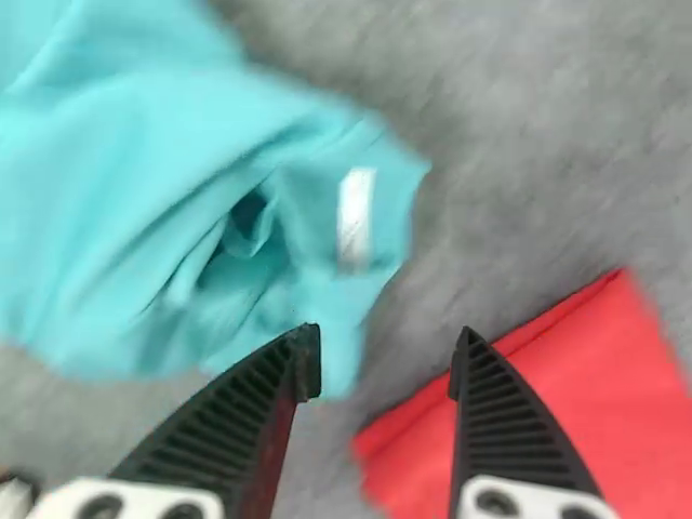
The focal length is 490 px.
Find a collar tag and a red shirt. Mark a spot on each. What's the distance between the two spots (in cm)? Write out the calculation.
Collar tag: at (354, 214), depth ≈ 21.1 cm
Red shirt: at (621, 402), depth ≈ 24.7 cm
Difference across the image ≈ 16.3 cm
Depth difference = 24.7 - 21.1 = 3.6 cm
Straight-line distance = √(difference across the image² + depth difference²) = √(16.3² + 3.6²) = 16.7 cm
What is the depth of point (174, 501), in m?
0.073
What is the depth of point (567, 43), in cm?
21.1
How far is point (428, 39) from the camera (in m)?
0.205
